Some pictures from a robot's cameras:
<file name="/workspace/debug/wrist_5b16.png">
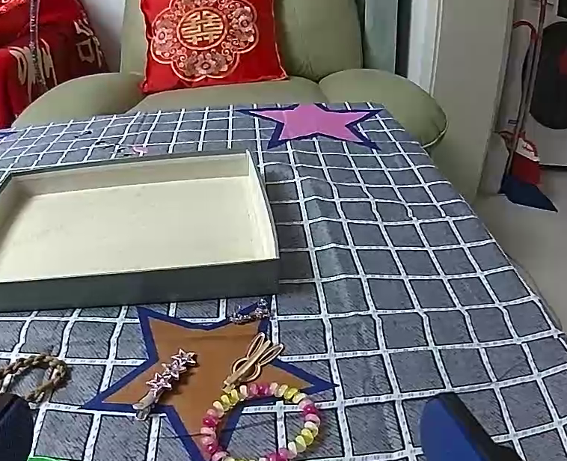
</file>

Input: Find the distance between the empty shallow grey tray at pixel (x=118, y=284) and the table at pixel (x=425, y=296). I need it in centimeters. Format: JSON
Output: {"result_cm": 25.0}
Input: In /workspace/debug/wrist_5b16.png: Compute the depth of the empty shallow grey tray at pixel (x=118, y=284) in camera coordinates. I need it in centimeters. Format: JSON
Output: {"result_cm": 33.4}
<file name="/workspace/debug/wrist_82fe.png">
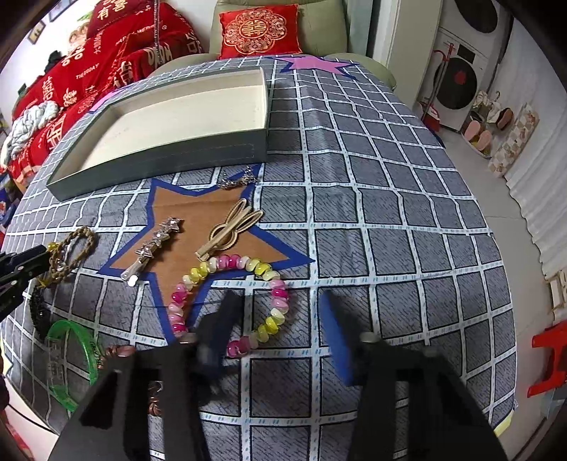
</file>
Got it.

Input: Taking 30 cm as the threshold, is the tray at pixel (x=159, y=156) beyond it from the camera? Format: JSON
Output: {"result": false}
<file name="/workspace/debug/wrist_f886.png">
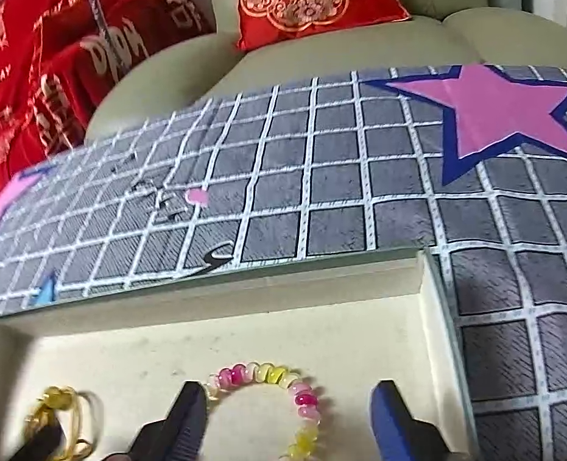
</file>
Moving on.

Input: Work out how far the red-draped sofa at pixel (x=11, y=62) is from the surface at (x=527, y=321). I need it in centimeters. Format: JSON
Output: {"result_cm": 184.4}
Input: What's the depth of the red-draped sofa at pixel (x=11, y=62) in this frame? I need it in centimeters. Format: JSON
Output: {"result_cm": 119.3}
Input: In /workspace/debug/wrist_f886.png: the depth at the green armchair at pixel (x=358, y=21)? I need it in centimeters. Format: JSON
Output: {"result_cm": 74.1}
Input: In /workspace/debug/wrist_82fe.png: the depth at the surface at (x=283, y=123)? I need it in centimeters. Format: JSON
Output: {"result_cm": 21.9}
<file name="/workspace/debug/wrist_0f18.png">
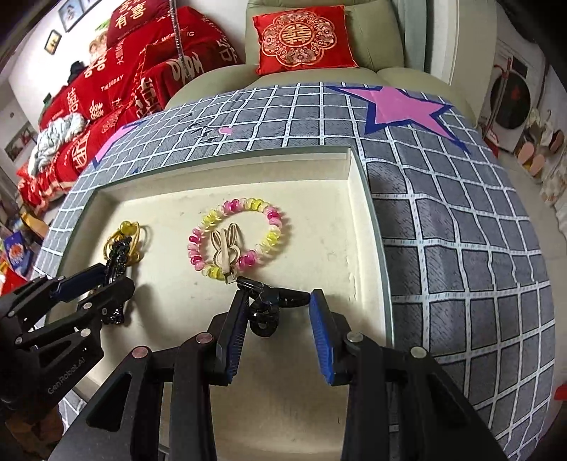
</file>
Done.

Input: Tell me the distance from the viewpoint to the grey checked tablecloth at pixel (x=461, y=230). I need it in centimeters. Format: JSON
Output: {"result_cm": 13.5}
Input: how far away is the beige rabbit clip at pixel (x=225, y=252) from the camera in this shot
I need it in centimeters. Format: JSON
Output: {"result_cm": 15.0}
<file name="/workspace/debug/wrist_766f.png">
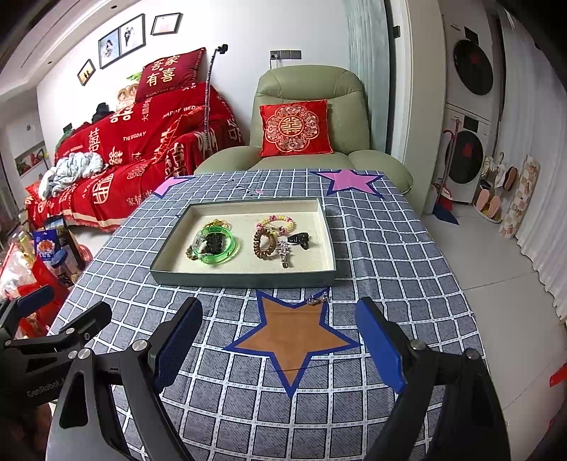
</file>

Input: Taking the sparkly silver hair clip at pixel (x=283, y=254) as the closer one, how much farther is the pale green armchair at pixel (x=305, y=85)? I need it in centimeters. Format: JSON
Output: {"result_cm": 78.0}
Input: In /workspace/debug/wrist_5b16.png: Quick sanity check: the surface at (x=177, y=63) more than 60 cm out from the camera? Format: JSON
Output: {"result": true}
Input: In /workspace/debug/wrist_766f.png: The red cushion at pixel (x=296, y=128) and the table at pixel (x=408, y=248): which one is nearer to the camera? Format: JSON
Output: {"result": "table"}
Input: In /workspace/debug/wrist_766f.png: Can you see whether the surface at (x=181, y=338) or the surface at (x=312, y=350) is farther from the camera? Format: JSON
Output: {"result": "surface at (x=312, y=350)"}
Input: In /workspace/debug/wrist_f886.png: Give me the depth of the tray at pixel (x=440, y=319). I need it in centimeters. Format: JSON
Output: {"result_cm": 13.3}
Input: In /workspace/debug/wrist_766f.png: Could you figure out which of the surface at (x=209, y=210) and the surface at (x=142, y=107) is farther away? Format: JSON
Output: {"result": "surface at (x=142, y=107)"}
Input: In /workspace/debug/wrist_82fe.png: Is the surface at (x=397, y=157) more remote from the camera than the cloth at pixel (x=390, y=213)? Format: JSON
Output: {"result": true}
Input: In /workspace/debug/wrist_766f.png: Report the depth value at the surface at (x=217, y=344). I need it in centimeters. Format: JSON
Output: {"result_cm": 24.7}
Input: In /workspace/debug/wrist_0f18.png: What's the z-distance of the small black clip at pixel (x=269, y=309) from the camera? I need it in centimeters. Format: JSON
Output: {"result_cm": 11.3}
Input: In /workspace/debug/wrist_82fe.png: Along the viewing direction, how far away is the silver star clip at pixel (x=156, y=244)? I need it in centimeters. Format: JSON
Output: {"result_cm": 13.9}
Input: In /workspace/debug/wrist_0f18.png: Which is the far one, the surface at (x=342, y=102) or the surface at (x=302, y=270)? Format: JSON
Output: {"result": "surface at (x=342, y=102)"}
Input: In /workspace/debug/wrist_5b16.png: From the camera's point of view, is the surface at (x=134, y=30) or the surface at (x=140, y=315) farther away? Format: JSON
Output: {"result": "surface at (x=134, y=30)"}
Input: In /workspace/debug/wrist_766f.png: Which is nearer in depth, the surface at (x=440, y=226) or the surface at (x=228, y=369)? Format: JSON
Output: {"result": "surface at (x=228, y=369)"}
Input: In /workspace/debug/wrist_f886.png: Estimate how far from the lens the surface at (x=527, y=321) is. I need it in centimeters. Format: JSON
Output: {"result_cm": 14.8}
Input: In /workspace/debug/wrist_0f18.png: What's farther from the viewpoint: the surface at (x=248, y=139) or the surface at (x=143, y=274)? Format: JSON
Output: {"result": "surface at (x=248, y=139)"}
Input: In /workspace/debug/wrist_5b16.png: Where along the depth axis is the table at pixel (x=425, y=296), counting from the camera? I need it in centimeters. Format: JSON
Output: {"result_cm": 37.4}
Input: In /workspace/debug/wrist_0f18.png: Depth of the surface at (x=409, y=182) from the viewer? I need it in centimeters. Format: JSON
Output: {"result_cm": 16.3}
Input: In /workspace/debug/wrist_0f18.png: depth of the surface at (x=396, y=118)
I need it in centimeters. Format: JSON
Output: {"result_cm": 22.4}
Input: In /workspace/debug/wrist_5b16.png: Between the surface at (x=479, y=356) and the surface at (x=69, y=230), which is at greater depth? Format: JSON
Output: {"result": "surface at (x=69, y=230)"}
